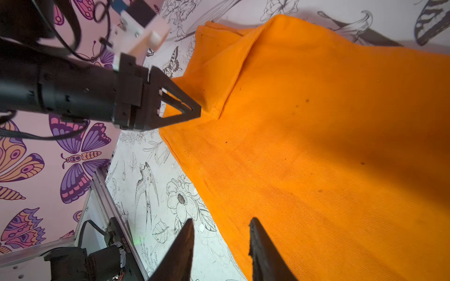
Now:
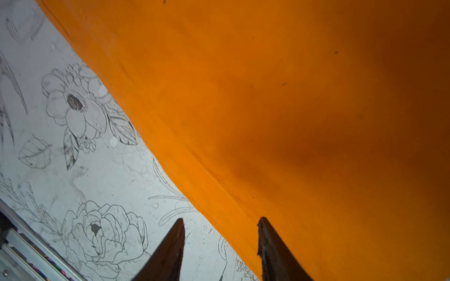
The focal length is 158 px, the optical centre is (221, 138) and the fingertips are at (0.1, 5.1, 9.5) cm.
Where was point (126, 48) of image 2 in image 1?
[208, 170]
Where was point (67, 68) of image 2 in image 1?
[178, 177]
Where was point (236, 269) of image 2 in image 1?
out of view
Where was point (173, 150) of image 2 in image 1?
[239, 244]
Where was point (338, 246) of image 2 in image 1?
out of view
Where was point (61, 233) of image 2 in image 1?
out of view
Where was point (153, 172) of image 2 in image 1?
[228, 257]
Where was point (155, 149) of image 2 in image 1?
[227, 240]
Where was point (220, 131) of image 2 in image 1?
[274, 231]
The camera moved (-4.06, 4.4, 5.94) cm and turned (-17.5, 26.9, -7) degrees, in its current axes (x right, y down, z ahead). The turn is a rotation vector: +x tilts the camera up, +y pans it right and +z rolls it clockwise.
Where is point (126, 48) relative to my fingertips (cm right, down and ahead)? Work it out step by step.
In image 1: (208, 170)
Lens distortion: small, but non-square pixels can throw off triangulation
Depth ≈ 14.7 cm
Right of the camera ≈ -8.9 cm
Down from the camera ≈ -7.8 cm
From the fingertips = (right, down, depth) - fingertips = (-8.9, -7.8, 14.7) - (0.1, 5.1, 9.5) = (-9.0, -12.9, 5.2) cm
Would closing now pinch that exact spot? no
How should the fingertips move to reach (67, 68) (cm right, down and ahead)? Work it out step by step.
In image 1: (178, 177)
Lens distortion: small, but non-square pixels can throw off triangulation
Depth ≈ 18.8 cm
Right of the camera ≈ -18.4 cm
Down from the camera ≈ -7.8 cm
From the fingertips = (right, down, depth) - fingertips = (-18.4, -7.8, 18.8) - (0.1, 5.1, 9.5) = (-18.5, -12.9, 9.3) cm
Would closing now pinch that exact spot? no
